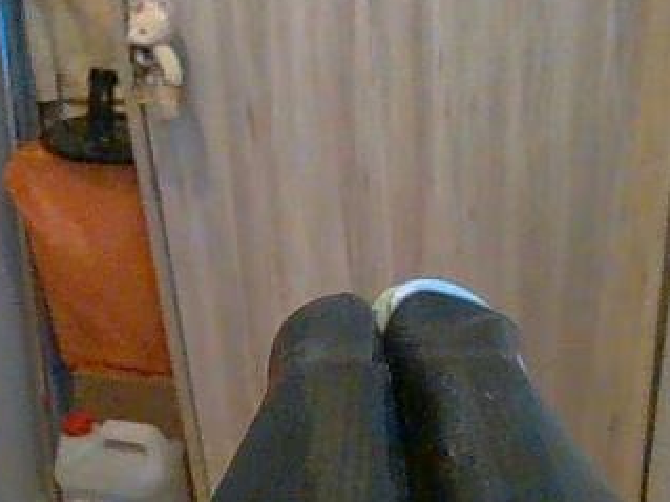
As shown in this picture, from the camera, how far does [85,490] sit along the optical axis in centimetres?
105.0

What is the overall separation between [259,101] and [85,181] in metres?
0.280

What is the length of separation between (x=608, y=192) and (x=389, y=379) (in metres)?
0.695

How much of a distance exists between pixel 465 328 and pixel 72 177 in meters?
0.936

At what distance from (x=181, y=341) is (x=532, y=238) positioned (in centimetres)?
39.0

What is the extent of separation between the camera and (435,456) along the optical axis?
2.64 inches

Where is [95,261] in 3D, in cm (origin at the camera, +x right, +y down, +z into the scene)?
(-27.5, 1.3, 97.9)

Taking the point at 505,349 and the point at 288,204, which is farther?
the point at 288,204

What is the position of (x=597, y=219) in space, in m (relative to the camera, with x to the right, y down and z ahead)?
(0.227, -0.027, 0.747)

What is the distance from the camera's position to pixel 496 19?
2.282 ft

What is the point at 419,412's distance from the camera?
7.3cm

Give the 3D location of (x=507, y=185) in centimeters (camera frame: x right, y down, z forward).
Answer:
(15.1, -5.7, 75.5)

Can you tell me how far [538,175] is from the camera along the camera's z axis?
0.743 metres

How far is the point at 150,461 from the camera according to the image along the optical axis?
1027mm

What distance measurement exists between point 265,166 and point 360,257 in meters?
0.125

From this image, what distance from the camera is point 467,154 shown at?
2.471 ft

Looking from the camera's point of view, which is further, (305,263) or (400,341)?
(305,263)

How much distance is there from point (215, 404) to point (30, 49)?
1.595 ft

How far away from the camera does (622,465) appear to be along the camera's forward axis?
2.514ft

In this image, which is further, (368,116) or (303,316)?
(368,116)

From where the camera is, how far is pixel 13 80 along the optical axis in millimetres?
1020
